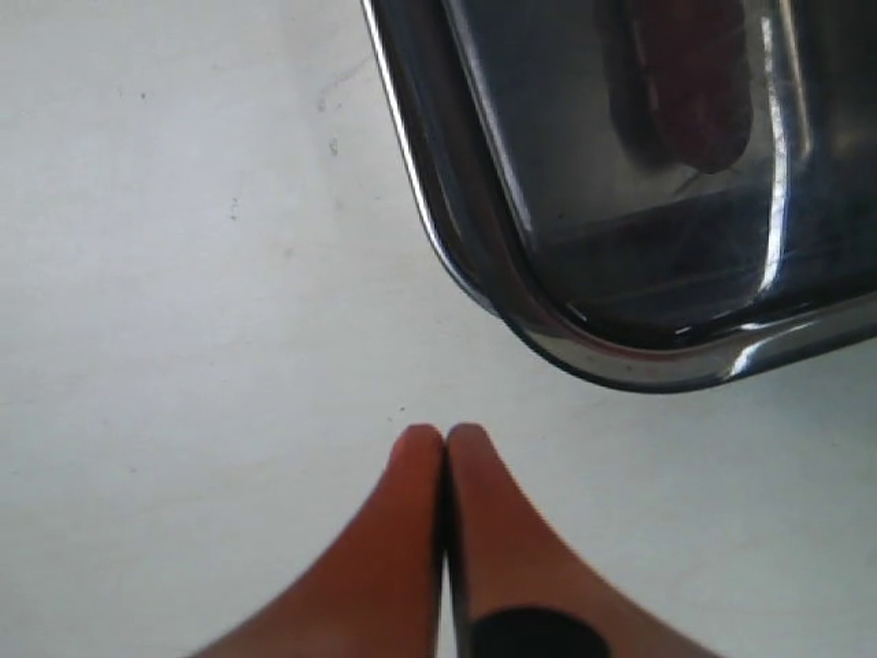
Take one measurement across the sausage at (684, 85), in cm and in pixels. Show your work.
Actual span ≈ 3.1 cm
Opposite edges: (648, 88), (749, 81)
Span in pixels = √((749 - 648)² + (88 - 81)²) = 101 px
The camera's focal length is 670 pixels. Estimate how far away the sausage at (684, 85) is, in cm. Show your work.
Distance from the camera = focal length × actual span / span in pixels = 670 × 3.1 / 101 = 20.6 cm
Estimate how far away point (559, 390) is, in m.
0.226
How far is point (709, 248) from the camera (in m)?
0.217
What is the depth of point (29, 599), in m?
0.238
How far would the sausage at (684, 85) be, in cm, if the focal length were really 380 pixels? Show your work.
Distance from the camera = focal length × actual span / span in pixels = 380 × 3.1 / 101 = 11.7 cm
